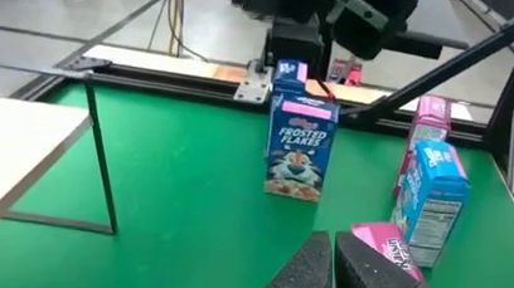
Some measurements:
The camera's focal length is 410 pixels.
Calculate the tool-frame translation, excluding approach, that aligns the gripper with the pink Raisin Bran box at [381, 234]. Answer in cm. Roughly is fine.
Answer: right by 5 cm, down by 9 cm
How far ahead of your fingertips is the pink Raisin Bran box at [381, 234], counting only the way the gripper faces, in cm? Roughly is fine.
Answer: about 17 cm
